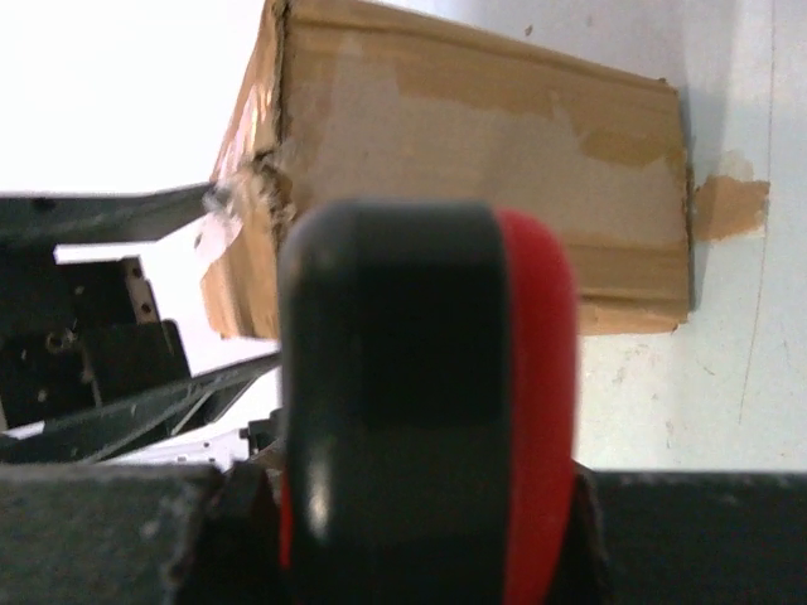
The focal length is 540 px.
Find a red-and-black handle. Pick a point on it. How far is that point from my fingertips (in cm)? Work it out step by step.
Where the fingertips would meet: at (410, 368), depth ≈ 14.9 cm
Red-and-black handle: at (429, 289), depth ≈ 5.3 cm
Ahead = object depth - fingertip depth = 5.3 - 14.9 = -9.6 cm
Right of the fingertips ≈ 0.2 cm
Down from the fingertips ≈ -1.9 cm
Distance = sqrt(ahead^2 + right^2 + down^2) = sqrt((-9.6)^2 + 0.2^2 + (-1.9)^2) = 9.8 cm
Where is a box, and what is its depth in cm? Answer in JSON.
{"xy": [402, 106], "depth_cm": 22.4}
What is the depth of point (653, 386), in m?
0.291
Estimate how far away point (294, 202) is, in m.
0.208
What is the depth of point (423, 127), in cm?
22.6
